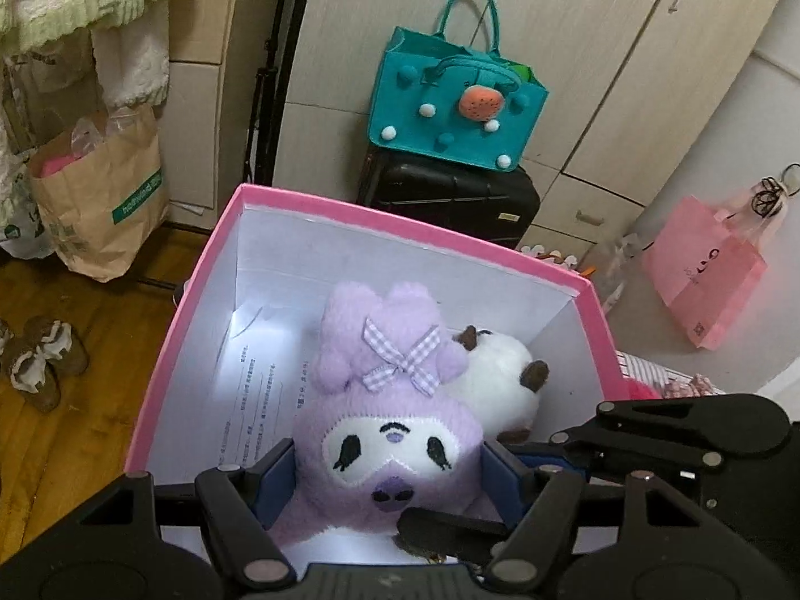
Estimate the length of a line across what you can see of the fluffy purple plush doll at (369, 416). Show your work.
Physical span ≈ 10.0 cm
Edge pixels: (359, 284), (379, 532)
Span in the image = √((379 − 359)² + (532 − 284)²) = 249 px
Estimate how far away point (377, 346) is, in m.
0.160
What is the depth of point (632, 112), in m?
0.795
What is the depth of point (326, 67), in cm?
71.6
